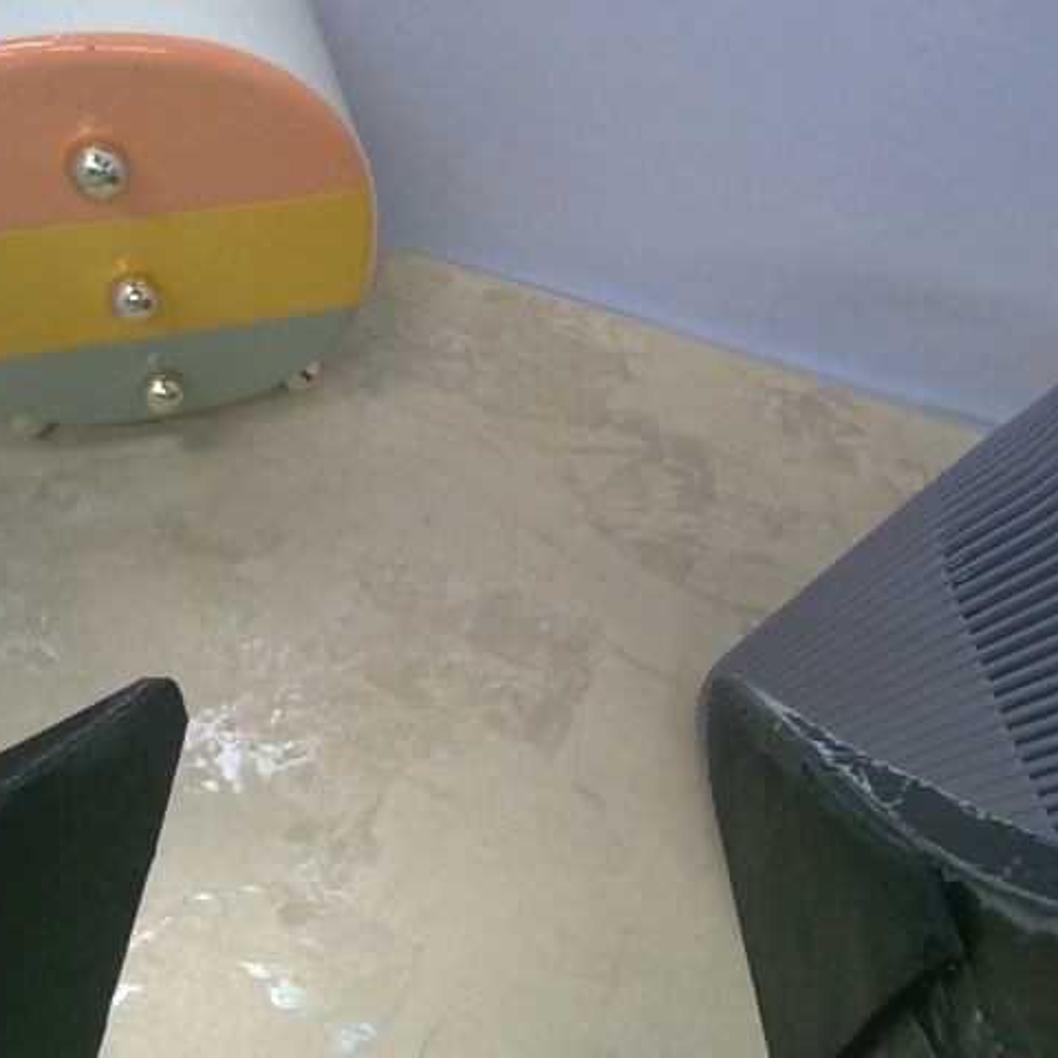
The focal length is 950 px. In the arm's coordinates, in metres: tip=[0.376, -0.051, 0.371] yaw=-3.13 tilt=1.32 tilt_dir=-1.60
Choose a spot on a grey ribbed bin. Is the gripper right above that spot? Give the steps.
Grey ribbed bin: pixel (1030, 649)
Going straight down, the gripper lands at: (359, 917)
Gap right in the picture ≈ 0.180 m
Gap up in the picture ≈ 0.051 m
Picture right, in the arm's axes = (cos(yaw), sin(yaw)) = (cos(-3.13), sin(-3.13)) = (-1.000, -0.012)
Picture up, in the arm's axes = (-sin(yaw), cos(yaw)) = (0.012, -1.000)
Move = gap right × picture right + gap up × picture up = 0.180 × (-1.000, -0.012) + 0.051 × (0.012, -1.000) = (-0.179, -0.053) m
Target = tip + move = (0.376, -0.051) + (-0.179, -0.053) = (0.197, -0.104) m
Distance to move = √((-0.179)² + (-0.053)²) = 0.187 m
Lined up (within 0.02 m)? 0.187 ≥ 0.02, so no
